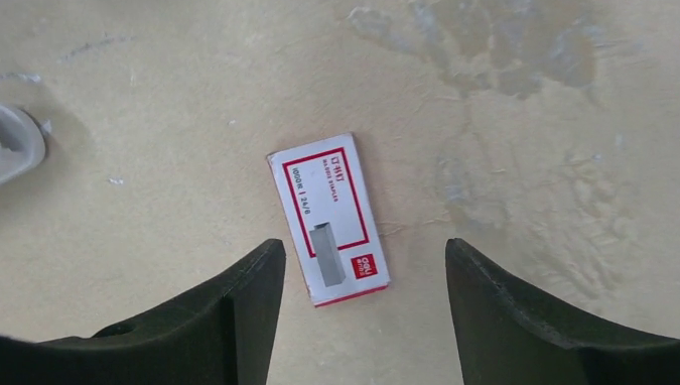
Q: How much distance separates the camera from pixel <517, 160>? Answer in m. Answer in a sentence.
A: The estimated depth of pixel <517, 160> from the camera is 0.202 meters.
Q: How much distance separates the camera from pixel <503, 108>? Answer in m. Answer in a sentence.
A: The estimated depth of pixel <503, 108> from the camera is 0.198 meters.
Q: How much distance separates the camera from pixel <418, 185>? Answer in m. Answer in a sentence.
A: The estimated depth of pixel <418, 185> from the camera is 0.204 meters.
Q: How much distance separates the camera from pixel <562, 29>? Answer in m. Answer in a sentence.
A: The estimated depth of pixel <562, 29> from the camera is 0.193 meters.
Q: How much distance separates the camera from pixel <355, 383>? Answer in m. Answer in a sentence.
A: The estimated depth of pixel <355, 383> from the camera is 0.218 meters.
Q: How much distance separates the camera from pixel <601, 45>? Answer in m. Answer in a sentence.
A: The estimated depth of pixel <601, 45> from the camera is 0.193 meters.
